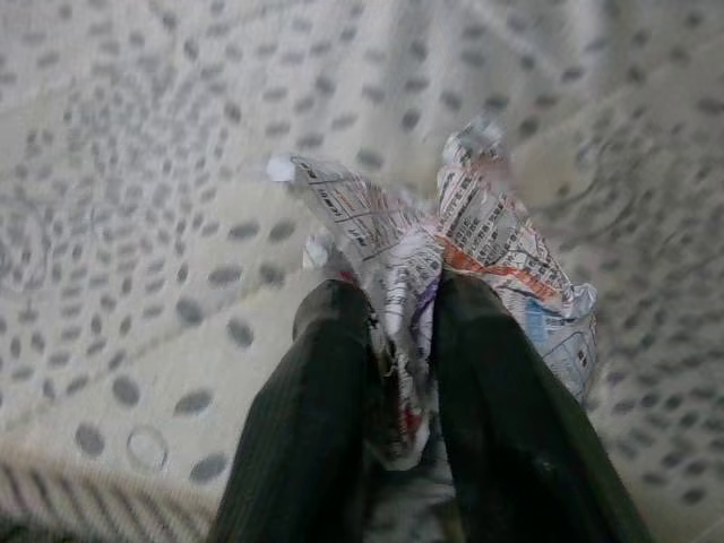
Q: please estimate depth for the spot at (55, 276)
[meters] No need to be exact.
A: about 0.12 meters
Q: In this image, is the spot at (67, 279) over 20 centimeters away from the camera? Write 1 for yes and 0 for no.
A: 0
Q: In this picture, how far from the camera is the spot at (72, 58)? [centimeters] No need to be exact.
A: about 16 centimeters
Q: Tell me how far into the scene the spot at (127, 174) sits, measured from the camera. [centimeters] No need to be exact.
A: about 14 centimeters
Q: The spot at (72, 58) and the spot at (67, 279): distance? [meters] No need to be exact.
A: about 0.09 meters
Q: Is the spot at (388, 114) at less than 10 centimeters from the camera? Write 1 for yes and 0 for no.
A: 0
